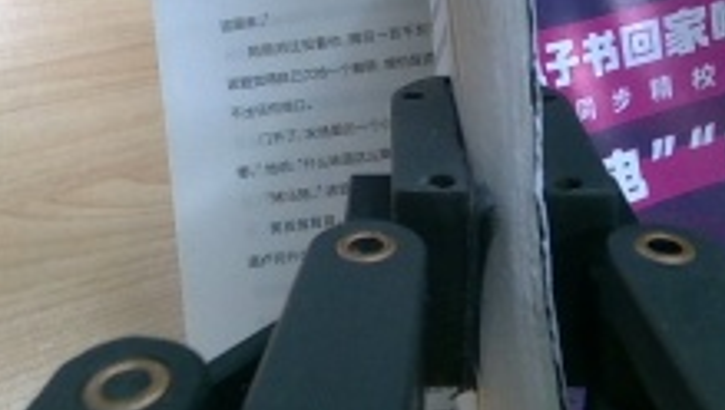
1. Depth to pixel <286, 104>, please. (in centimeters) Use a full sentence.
From where the picture was taken, pixel <286, 104> is about 15.3 cm away.
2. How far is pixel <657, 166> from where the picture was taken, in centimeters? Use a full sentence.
Along the camera's viewing axis, pixel <657, 166> is 14.2 cm out.
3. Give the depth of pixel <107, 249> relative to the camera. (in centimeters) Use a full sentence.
From the lens, pixel <107, 249> is about 21.7 cm away.
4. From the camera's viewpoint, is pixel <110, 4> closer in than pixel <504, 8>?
no
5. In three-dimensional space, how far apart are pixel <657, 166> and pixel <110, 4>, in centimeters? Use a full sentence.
The segment joining pixel <657, 166> and pixel <110, 4> has a length of 22.5 cm.
